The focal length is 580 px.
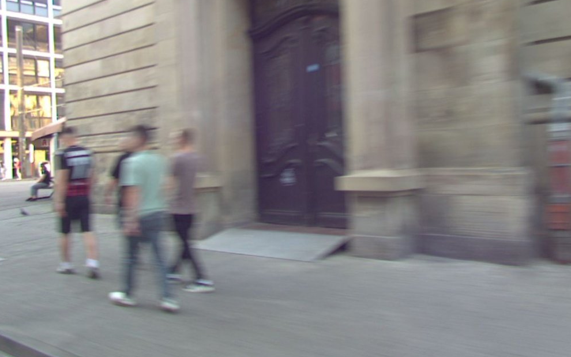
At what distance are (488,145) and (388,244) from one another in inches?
62.2

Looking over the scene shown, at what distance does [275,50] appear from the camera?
901cm

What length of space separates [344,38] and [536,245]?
12.4 ft

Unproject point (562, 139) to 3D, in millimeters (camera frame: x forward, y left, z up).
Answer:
(6111, -2979, 407)

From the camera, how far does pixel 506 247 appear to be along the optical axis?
623 cm

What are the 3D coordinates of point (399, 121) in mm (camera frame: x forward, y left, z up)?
(6768, -1359, 650)

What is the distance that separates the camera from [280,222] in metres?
9.05

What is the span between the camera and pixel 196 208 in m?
5.93

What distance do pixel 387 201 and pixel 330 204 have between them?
1.75m

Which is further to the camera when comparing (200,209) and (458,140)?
(458,140)

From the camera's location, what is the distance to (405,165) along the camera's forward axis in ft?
22.6

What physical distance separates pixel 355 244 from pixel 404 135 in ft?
4.89

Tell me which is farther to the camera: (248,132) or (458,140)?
(248,132)

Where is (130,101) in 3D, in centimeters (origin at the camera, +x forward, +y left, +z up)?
(1368, 367, 177)

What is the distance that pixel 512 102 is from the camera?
20.3ft

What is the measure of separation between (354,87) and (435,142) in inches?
48.4

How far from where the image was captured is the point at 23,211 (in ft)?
56.2

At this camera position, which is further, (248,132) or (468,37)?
(248,132)

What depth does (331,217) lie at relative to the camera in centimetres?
835

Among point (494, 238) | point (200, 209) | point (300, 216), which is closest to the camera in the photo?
point (200, 209)

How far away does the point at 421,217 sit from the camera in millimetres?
6914

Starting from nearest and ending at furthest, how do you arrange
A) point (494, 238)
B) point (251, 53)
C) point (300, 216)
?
point (494, 238) → point (300, 216) → point (251, 53)

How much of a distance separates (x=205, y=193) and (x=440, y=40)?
324cm
